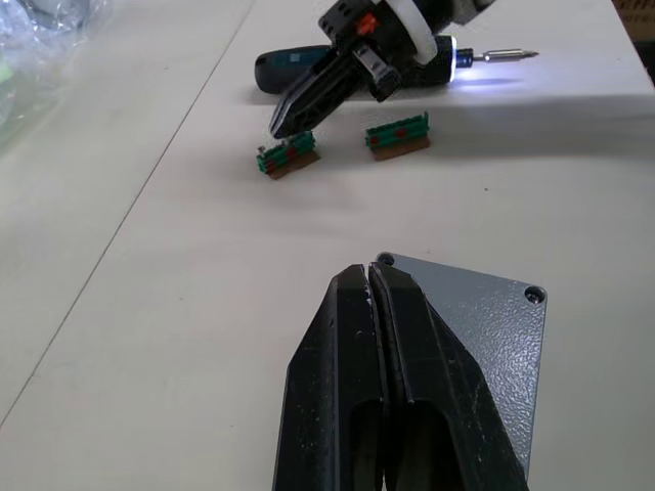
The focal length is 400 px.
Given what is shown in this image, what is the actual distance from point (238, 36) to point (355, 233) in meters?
0.329

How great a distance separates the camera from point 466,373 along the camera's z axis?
0.207ft

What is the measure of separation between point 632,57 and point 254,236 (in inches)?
14.01

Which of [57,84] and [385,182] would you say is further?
[57,84]

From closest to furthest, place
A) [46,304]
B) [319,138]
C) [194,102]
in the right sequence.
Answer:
[46,304], [319,138], [194,102]

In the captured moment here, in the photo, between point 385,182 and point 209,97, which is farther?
point 209,97

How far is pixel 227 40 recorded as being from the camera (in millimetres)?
460

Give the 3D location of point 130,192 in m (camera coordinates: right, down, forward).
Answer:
(-0.163, -0.043, 0.327)

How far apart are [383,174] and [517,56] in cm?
18.4

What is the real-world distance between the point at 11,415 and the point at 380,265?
9.85 inches

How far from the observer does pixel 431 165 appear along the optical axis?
0.969 feet

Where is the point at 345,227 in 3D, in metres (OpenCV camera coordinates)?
(0.011, -0.012, 0.271)

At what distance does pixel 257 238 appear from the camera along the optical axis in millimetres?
277

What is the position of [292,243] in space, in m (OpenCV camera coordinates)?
(-0.024, -0.001, 0.269)

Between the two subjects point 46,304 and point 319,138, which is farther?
point 319,138

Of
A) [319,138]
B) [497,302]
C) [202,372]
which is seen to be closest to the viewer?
[497,302]

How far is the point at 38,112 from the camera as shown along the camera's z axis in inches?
16.51

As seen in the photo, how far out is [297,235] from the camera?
27.3 cm

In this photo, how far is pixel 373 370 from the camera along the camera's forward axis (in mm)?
62

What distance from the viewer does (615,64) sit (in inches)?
13.33

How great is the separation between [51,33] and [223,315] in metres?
0.455

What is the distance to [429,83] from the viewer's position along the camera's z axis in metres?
0.341
